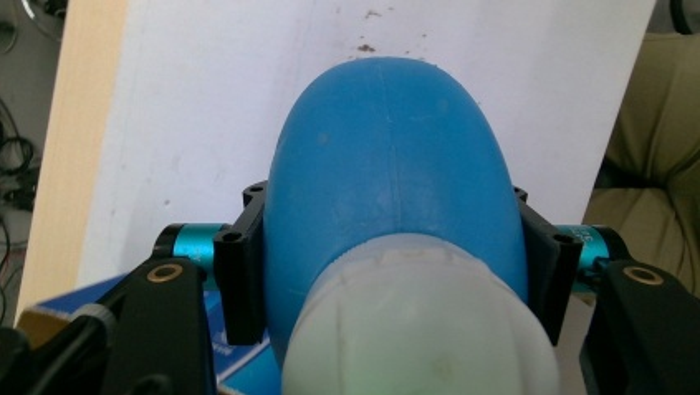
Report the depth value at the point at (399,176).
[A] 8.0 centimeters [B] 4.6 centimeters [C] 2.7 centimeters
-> A
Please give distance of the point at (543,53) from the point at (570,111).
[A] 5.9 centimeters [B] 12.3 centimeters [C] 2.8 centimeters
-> A
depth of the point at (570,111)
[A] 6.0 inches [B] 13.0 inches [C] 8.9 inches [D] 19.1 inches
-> B
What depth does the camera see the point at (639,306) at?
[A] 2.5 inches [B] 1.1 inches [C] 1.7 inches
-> A
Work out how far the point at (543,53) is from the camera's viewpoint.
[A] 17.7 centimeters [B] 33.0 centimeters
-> B
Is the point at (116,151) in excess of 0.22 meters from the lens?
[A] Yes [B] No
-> A
